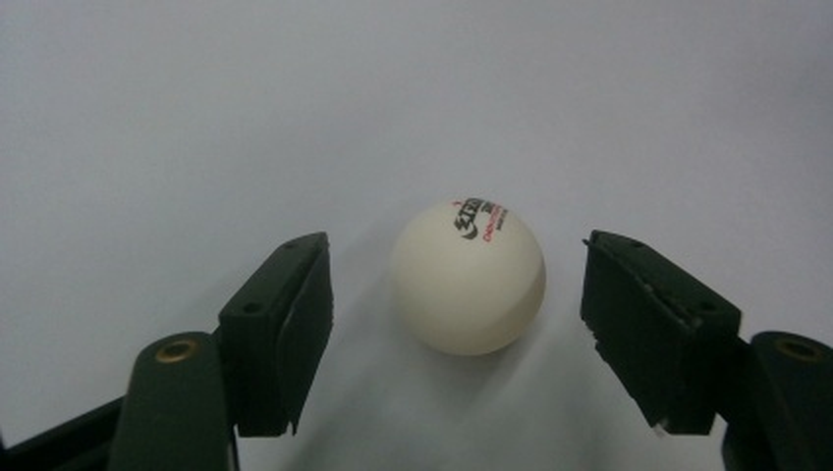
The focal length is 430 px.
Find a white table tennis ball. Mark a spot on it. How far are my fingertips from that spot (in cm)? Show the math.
Where the fingertips would meet: at (455, 260), depth ≈ 11.2 cm
White table tennis ball: at (466, 263), depth ≈ 9.2 cm
Ahead = object depth - fingertip depth = 9.2 - 11.2 = -2.0 cm
Right of the fingertips ≈ 0.0 cm
Down from the fingertips ≈ 0.0 cm
Distance = √(ahead² + right² + down²) = √((-2.0)² + 0.0² + 0.0²) = 2.0 cm
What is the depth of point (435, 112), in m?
0.168
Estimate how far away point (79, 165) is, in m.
0.141
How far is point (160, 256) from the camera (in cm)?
12.6
